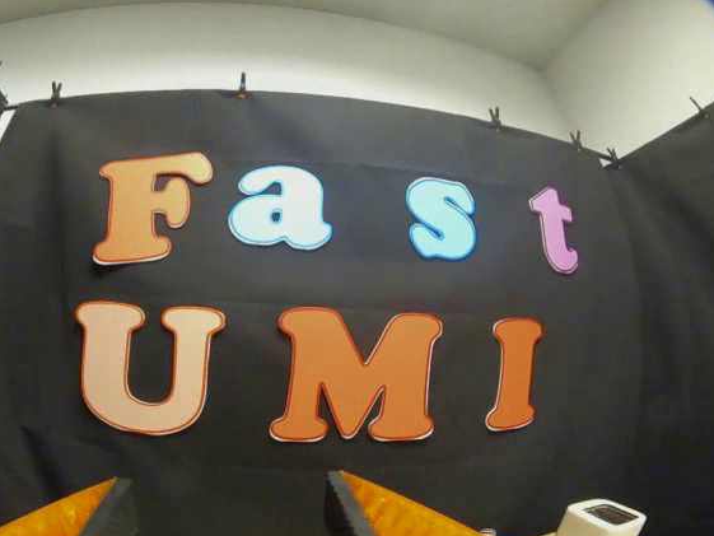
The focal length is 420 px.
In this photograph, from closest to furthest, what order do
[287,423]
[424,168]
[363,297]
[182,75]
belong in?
[287,423], [363,297], [424,168], [182,75]

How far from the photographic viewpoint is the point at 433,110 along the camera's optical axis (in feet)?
3.795

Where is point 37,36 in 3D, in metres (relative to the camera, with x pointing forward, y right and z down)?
(1.735, -1.952, -1.965)

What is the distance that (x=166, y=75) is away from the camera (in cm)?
181.9

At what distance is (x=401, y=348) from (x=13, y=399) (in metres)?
0.856

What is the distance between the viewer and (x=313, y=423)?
0.739m

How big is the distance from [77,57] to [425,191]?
2287 mm

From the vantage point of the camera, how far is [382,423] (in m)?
0.776

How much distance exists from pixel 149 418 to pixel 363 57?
241.4 cm

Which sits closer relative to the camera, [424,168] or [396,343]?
[396,343]

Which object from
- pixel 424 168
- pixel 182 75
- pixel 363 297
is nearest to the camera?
pixel 363 297

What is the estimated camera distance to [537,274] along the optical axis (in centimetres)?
99.8

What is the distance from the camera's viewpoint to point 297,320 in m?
0.794

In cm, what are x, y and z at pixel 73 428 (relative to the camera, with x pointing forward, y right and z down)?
(62.0, -55.9, 37.9)

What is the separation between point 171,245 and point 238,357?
31.3cm

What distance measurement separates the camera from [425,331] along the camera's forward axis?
2.811 feet

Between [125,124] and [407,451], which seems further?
[125,124]

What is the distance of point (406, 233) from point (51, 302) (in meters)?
0.827

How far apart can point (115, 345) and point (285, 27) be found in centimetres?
244.4

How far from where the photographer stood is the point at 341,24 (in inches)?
91.16

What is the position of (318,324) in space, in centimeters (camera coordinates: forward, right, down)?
(80.3, -7.4, 12.6)

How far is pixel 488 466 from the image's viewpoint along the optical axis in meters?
0.815

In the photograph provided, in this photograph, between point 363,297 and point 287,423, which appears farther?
point 363,297
